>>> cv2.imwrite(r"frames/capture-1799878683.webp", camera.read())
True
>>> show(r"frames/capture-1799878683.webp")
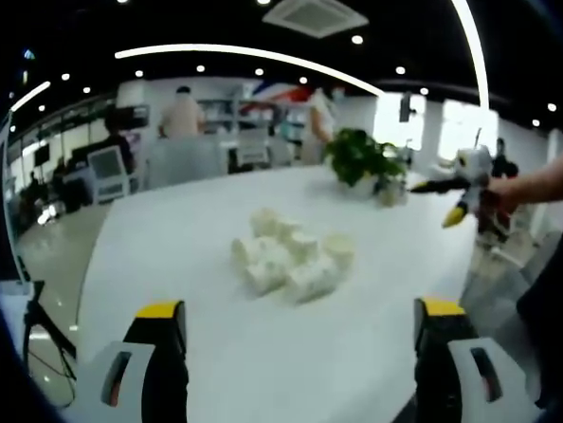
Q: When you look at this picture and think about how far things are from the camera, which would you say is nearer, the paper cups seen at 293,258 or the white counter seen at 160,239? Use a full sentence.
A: Of the paper cups seen at 293,258 and the white counter seen at 160,239, the one in front from the camera's view is the paper cups.
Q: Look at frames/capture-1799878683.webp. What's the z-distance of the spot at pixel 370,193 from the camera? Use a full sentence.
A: From where the picture was taken, the spot at pixel 370,193 is about 88.7 cm away.
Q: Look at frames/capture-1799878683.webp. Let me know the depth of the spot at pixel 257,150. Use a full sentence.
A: The camera is separated from the spot at pixel 257,150 by 289.6 cm.
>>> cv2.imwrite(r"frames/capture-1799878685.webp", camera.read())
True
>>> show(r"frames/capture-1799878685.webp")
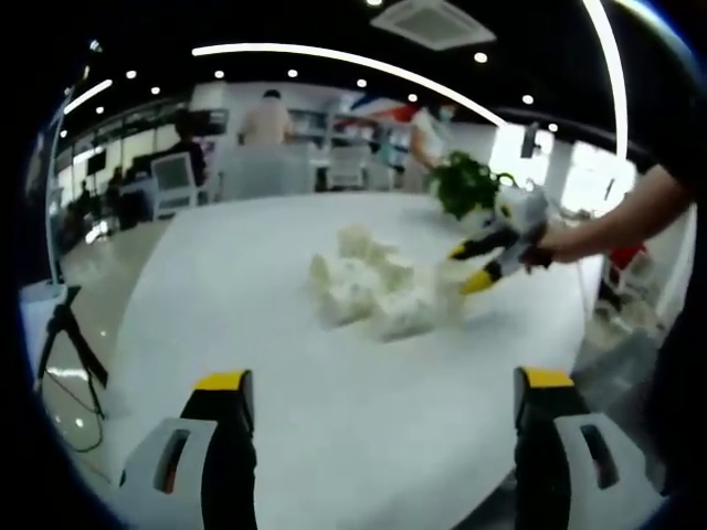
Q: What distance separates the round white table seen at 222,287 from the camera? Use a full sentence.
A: The round white table seen at 222,287 sits 38.0 cm from the camera.
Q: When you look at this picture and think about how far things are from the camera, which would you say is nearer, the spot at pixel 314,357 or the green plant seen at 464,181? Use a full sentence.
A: In the comparison between the spot at pixel 314,357 and the green plant seen at 464,181, the closer to the camera is the spot at pixel 314,357.
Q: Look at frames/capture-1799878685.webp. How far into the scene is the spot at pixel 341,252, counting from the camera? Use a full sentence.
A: Along the camera's viewing axis, the spot at pixel 341,252 is 46.8 cm out.
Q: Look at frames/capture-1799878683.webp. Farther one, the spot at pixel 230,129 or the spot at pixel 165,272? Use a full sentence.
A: Of the two, the spot at pixel 230,129 and the spot at pixel 165,272, the farther is the spot at pixel 230,129.
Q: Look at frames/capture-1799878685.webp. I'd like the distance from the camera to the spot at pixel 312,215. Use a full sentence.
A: From where the picture was taken, the spot at pixel 312,215 is about 80.7 cm away.
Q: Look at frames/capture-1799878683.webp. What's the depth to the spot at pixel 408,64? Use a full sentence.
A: By my estimate, the spot at pixel 408,64 is 281.5 cm from the camera.
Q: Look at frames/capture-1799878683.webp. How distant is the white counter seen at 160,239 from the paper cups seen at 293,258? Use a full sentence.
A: The actual distance between the paper cups seen at 293,258 and the white counter seen at 160,239 is close to 40.2 cm.
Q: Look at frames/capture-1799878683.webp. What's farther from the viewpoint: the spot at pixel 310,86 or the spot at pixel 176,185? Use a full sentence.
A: Out of the spot at pixel 310,86 and the spot at pixel 176,185, the one further from the camera is the spot at pixel 310,86.
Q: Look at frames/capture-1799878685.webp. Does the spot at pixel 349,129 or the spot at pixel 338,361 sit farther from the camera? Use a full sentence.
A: Looking at the spot at pixel 349,129 and the spot at pixel 338,361, the one further back is the spot at pixel 349,129.
